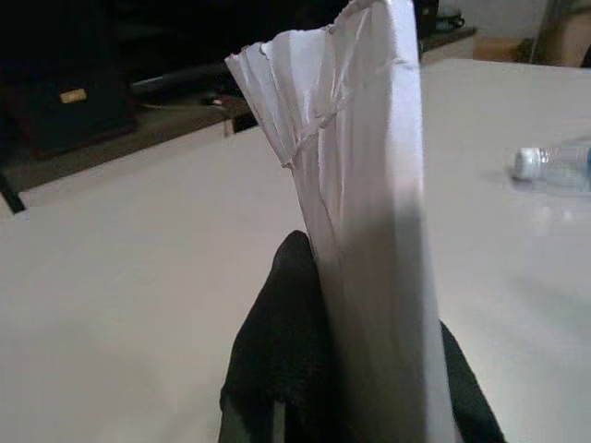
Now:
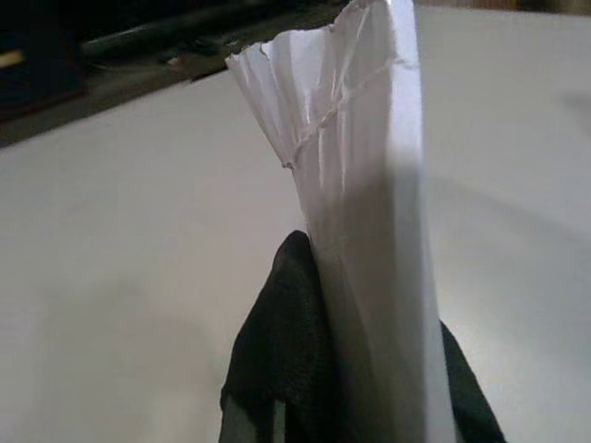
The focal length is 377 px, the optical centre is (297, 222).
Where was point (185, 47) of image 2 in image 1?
[225, 90]
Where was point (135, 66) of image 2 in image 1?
[180, 106]
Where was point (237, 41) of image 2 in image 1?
hidden
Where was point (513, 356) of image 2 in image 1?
out of view
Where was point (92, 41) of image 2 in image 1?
[142, 83]
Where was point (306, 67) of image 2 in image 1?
moved
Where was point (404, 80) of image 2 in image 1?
on the gripper
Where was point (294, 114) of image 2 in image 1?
moved
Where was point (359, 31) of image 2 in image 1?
on the gripper
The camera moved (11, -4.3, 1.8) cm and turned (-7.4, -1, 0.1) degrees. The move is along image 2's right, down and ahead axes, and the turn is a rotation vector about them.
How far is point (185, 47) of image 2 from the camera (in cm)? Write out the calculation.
Same point in image 1: (225, 90)
Lens distortion: small
With the camera's turn undone = (225, 90) rotated by (7.4, 1, -0.1) degrees = (228, 33)
Disparity in x = 228 − 185 = 43 px
Pixels from centre = 228 − 297 = -69 px
Depth = (focal length × move right − pixels from centre × move ahead) ÷ disparity = (377 × 11 − (-69) × 1.8) ÷ 43 = (4147 − (-124.2)) ÷ 43 = 4271.2 ÷ 43 = 99.3 cm
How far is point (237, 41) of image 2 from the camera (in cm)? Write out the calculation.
Same point in image 1: hidden, so can't triangulate
Estimated depth ≈ 97.0 cm
